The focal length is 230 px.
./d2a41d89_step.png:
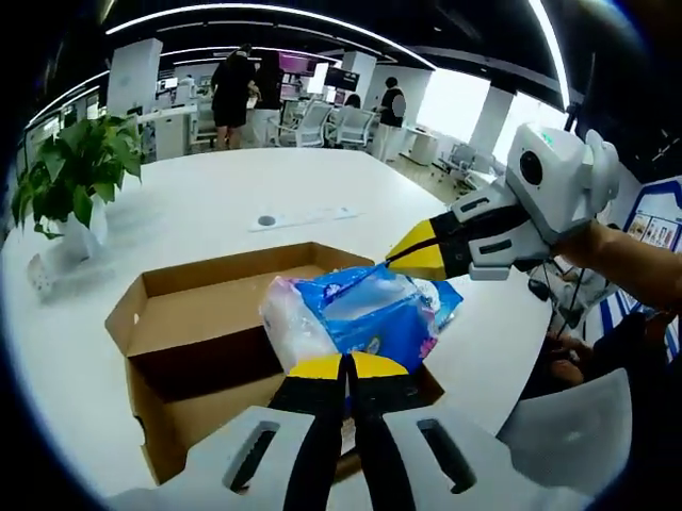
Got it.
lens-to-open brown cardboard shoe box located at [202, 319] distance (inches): 8.3
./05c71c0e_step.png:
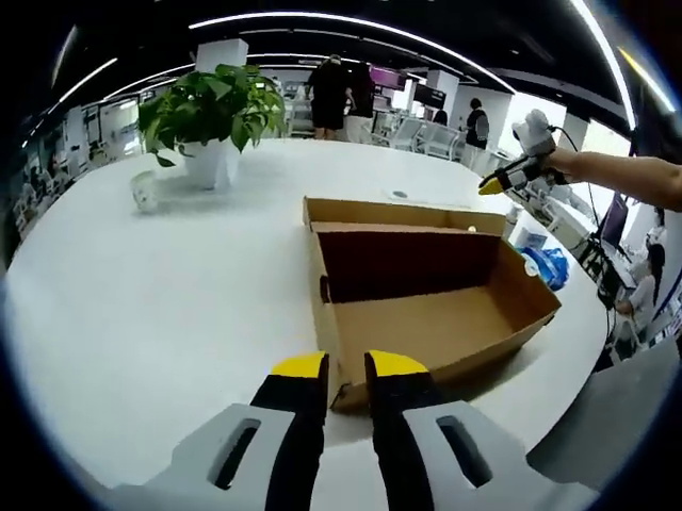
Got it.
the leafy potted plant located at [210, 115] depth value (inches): 12.1
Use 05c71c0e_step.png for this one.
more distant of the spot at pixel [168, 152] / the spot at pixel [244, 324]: spot at pixel [168, 152]
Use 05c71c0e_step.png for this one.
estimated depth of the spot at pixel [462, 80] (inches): 178.7
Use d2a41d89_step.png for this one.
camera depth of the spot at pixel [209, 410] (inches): 7.0
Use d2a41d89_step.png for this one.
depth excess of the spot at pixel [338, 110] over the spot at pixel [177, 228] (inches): 89.1
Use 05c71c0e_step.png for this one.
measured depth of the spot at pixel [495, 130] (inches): 163.8
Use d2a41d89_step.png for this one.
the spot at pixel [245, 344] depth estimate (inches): 8.0
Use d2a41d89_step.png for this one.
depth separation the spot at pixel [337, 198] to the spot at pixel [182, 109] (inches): 52.5
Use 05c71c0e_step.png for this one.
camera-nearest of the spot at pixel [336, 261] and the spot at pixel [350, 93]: spot at pixel [336, 261]
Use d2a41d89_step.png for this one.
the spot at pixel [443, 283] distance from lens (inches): 15.5
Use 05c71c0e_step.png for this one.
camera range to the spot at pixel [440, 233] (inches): 10.3
